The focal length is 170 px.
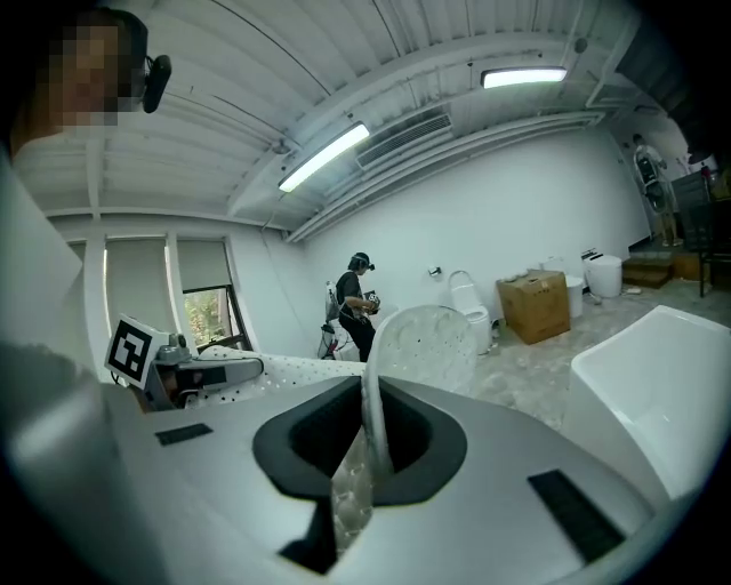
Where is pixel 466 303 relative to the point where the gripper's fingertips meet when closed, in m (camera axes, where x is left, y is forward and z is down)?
(-1.410, 2.000, 0.106)

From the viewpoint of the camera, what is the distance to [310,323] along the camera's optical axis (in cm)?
317.4

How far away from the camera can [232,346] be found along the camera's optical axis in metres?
2.138

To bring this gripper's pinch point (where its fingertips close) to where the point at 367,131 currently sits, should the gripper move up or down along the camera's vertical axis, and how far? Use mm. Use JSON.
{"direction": "up", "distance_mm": 1653}

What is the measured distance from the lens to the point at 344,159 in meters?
2.070

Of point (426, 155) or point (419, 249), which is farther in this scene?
point (419, 249)

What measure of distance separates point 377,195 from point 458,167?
4.567ft

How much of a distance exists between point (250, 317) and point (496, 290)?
12.011 feet

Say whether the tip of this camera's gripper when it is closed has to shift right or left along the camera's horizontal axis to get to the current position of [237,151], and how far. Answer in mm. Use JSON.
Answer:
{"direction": "left", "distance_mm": 1347}

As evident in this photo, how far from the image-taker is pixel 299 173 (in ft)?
5.514

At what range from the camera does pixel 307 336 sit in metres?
3.045

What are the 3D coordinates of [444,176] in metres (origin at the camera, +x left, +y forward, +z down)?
(-1.292, 2.247, -1.793)

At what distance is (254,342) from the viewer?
7.403ft

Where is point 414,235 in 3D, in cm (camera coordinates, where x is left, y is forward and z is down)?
(-82.5, 260.3, -88.2)

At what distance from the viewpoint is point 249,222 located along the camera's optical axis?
2372 millimetres

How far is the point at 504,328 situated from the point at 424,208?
2179 millimetres

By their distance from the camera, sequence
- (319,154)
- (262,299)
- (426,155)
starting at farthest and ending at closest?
(262,299), (426,155), (319,154)

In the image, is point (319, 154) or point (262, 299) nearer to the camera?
point (319, 154)

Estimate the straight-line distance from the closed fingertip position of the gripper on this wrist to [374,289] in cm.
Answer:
292.6

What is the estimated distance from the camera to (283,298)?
285.1cm

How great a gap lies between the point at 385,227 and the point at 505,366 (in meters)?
2.525

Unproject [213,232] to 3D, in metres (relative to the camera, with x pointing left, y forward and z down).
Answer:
(2.191, 2.002, -0.870)

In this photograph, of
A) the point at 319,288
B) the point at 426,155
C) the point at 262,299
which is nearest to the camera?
the point at 426,155

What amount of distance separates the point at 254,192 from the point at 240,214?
17.22 inches

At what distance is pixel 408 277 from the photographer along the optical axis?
8.980 feet

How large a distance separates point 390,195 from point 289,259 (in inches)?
85.74
